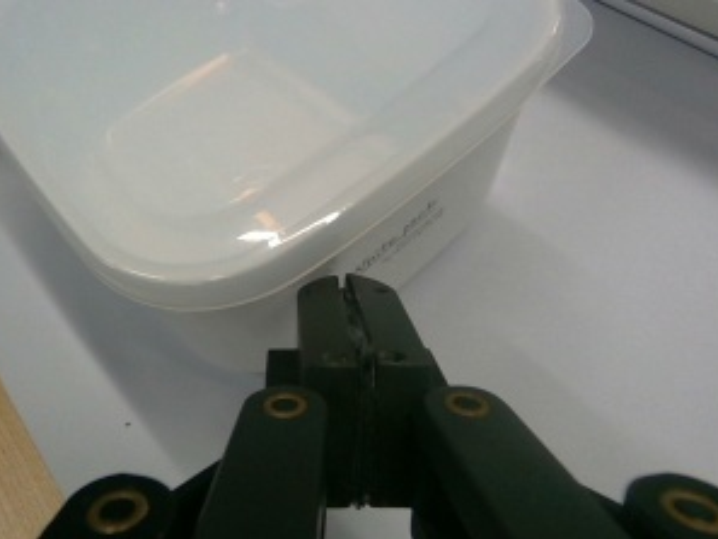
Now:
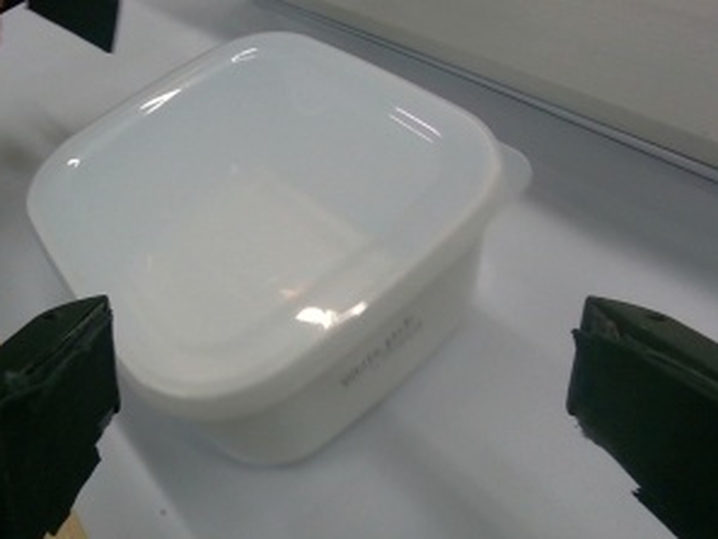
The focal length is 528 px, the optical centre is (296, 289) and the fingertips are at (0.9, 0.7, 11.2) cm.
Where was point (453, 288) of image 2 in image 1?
[478, 174]
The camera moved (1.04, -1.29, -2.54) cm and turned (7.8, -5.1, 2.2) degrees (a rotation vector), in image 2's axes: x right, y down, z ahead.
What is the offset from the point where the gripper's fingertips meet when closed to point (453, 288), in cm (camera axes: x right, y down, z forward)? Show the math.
Match in image 1: (478, 174)
Lens distortion: small
With the camera's turn undone = (478, 174) rotated by (-7.8, 5.1, -2.2) degrees = (525, 237)
Shift in x = 525 - 453 = 72 px
Pixels from centre = 525 - 296 = 229 px
Depth = (focal length * move right - pixels from centre * move ahead) / shift = (528 * 1.04 - 229 * (-2.54)) / 72 = (549.12 - (-581.66)) / 72 = 1130.78 / 72 = 15.7 cm
Right of the camera = (x - centre x) * depth / focal length = (453 - 296) * 15.7 / 528 = 4.7 cm
Down from the camera = (y - centre y) * depth / focal length = (288 - 289) * 15.7 / 528 = 0.0 cm
Offset = (right, down, depth) - fingertips = (4.7, 0.0, 15.7) - (0.9, 0.7, 11.2) = (3.8, -0.7, 4.5) cm
Between the fingers? no
